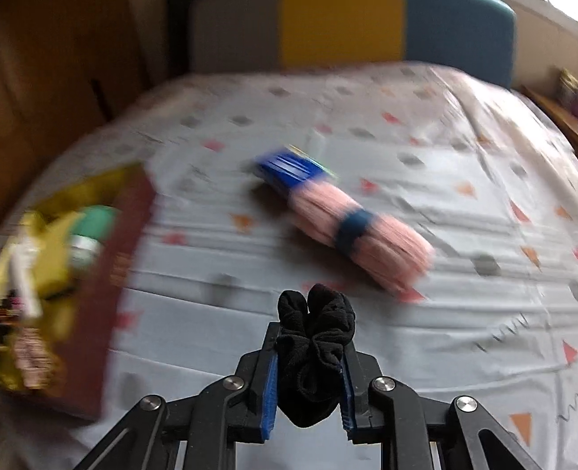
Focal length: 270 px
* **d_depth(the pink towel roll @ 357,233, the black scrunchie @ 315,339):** 11.2 centimetres.
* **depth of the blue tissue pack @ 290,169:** 27.0 centimetres.
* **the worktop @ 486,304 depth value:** 18.0 centimetres.
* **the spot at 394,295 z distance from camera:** 20.0 centimetres.
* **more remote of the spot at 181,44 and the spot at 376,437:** The spot at 181,44.
